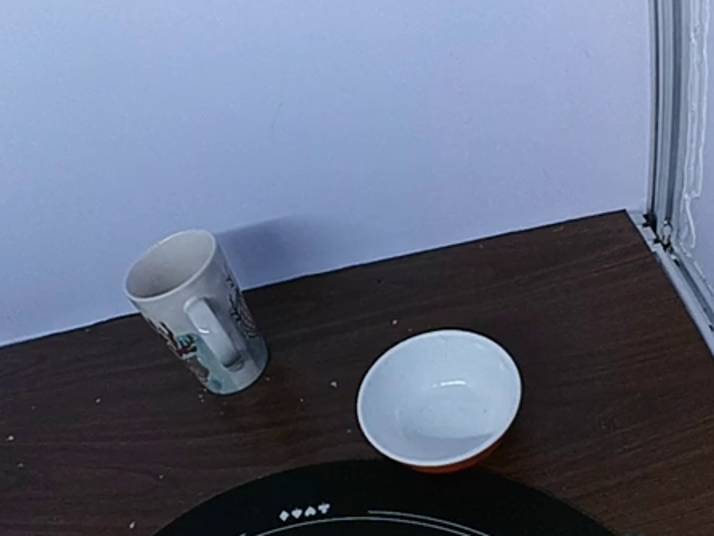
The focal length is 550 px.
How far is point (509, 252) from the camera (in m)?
0.555
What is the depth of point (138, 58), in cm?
44.4
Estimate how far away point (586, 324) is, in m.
0.461
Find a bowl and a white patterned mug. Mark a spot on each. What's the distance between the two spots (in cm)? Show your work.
Bowl: at (439, 399), depth ~ 41.4 cm
White patterned mug: at (183, 287), depth ~ 40.3 cm
Offset in the image plane ~ 21.8 cm
Depth offset = 41.4 - 40.3 = 1.1 cm
Total distance = sqrt(offset in the image plane**2 + depth offset**2) = sqrt(21.8**2 + 1.1**2) = 21.8 cm
